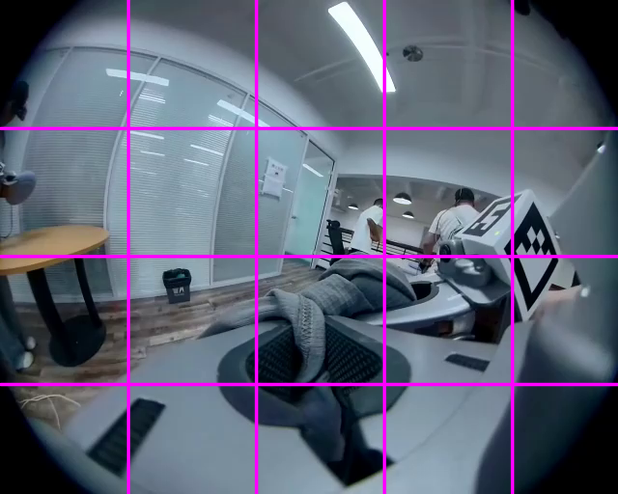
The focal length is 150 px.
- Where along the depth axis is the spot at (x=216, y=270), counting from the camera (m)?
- Around 1.56 metres.
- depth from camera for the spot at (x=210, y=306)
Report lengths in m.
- Around 1.25 metres.
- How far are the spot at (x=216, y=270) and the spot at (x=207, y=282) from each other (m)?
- Around 0.18 metres.
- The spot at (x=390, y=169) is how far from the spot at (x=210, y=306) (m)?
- Around 3.35 metres.
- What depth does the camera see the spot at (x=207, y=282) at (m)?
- Around 1.49 metres.
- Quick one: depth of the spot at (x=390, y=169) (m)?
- Around 2.26 metres.
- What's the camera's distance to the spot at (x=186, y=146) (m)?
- Around 0.95 metres.
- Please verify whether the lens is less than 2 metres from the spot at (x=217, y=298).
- Yes.
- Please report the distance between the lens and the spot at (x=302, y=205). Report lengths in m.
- Around 2.62 metres.
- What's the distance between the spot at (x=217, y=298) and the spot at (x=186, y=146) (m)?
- Around 1.57 metres.
